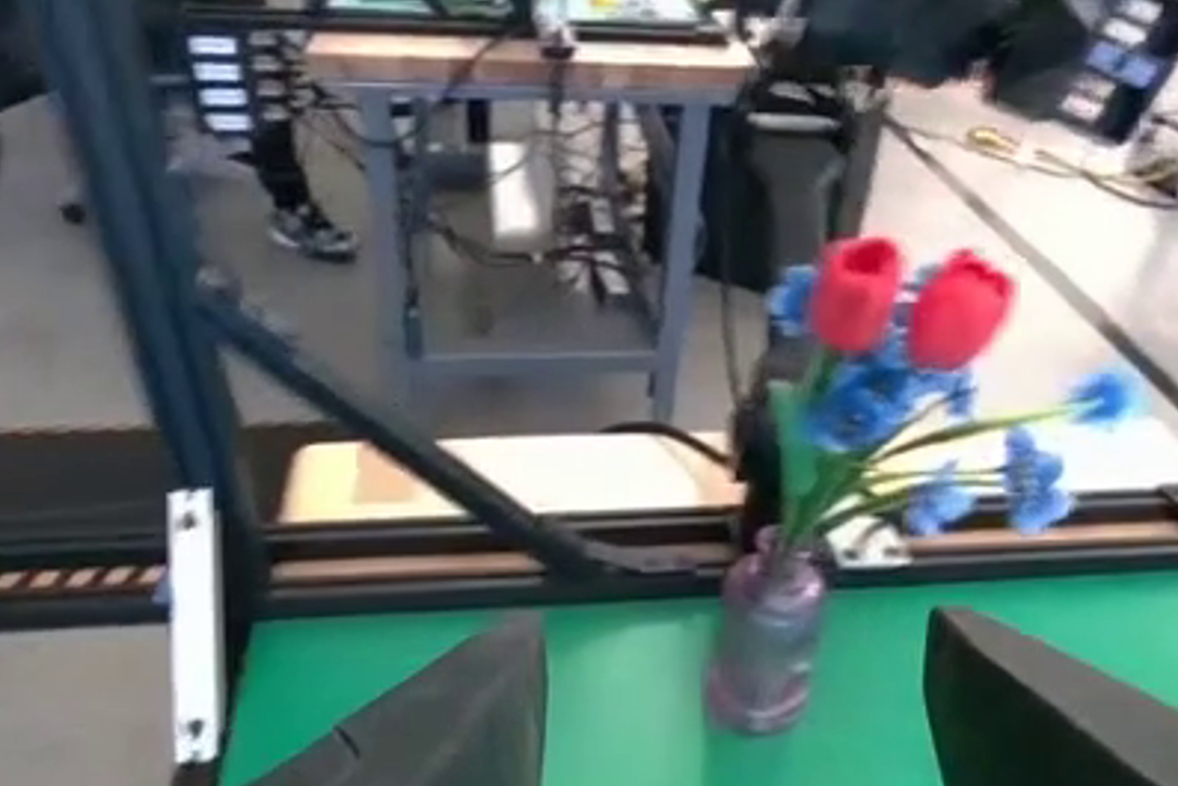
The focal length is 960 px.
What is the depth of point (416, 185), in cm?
183.6
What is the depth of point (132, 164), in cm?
43.4
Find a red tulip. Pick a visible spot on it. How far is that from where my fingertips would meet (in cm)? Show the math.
Where the fingertips would meet: pixel (731, 662), depth ≈ 10.9 cm
Red tulip: pixel (959, 309), depth ≈ 33.7 cm
Ahead = object depth - fingertip depth = 33.7 - 10.9 = 22.8 cm
Right of the fingertips ≈ 10.3 cm
Down from the fingertips ≈ -8.5 cm
Distance = sqrt(ahead^2 + right^2 + down^2) = sqrt(22.8^2 + 10.3^2 + (-8.5)^2) = 26.4 cm
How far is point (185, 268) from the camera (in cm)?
47.0
